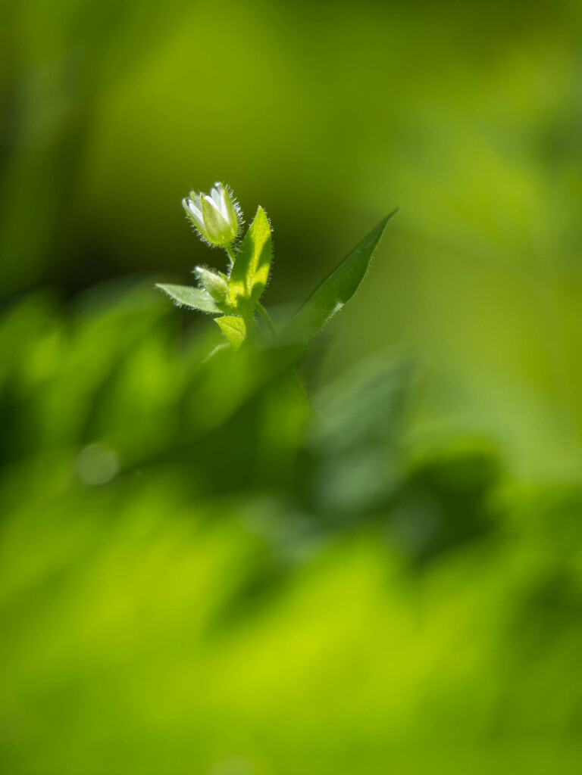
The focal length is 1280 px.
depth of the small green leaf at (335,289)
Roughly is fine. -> 12 cm
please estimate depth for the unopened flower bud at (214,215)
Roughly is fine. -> 13 cm
